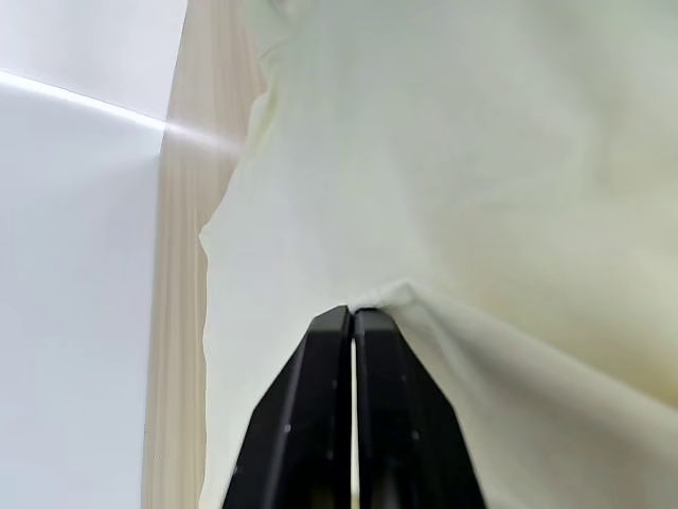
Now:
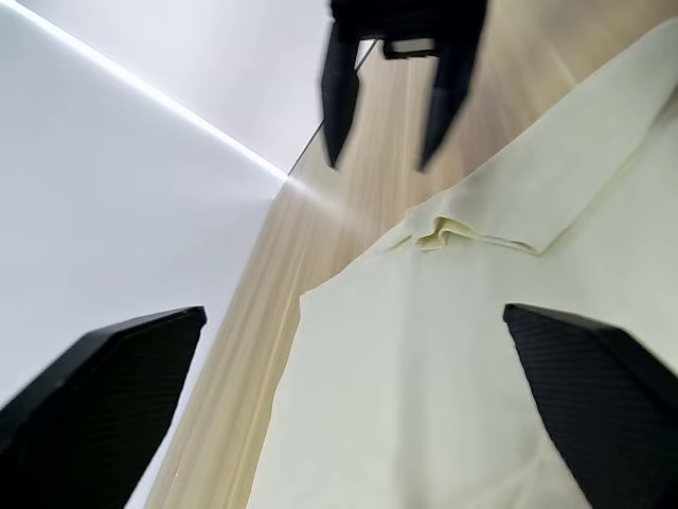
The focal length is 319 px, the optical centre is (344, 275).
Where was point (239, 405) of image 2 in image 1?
[187, 367]
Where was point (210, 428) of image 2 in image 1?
[170, 399]
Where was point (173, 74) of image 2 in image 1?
out of view
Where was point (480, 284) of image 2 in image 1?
[347, 144]
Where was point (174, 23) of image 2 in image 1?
out of view
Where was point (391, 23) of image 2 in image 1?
out of view
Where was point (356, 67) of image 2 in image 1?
out of view
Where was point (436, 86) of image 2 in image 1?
out of view
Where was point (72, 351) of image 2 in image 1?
on the gripper
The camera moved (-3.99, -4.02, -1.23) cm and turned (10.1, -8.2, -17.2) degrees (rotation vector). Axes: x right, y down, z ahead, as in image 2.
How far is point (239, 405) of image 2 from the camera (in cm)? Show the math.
Match in image 1: (187, 367)
Lens distortion: small
With the camera's turn undone = (187, 367) rotated by (-10.1, 8.2, 17.2) degrees = (205, 378)
Parallax in x = 205 - 239 = -34 px
Pixels from centre = 205 - 344 = -139 px
Depth = (focal length * move right - pixels from centre * move ahead) / parallax = (319 * (-3.99) - (-139) * (-1.23)) / (-34) = (-1272.81 - 170.97) / (-34) = -1443.78 / (-34) = 42.5 cm
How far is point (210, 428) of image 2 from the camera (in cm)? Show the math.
Match in image 1: (170, 399)
Lens distortion: small
With the camera's turn undone = (170, 399) rotated by (-10.1, 8.2, 17.2) degrees = (179, 404)
Parallax in x = 179 - 210 = -31 px
Pixels from centre = 179 - 344 = -165 px
Depth = (focal length * move right - pixels from centre * move ahead) / parallax = (319 * (-3.99) - (-165) * (-1.23)) / (-31) = (-1272.81 - 202.95) / (-31) = -1475.76 / (-31) = 47.6 cm
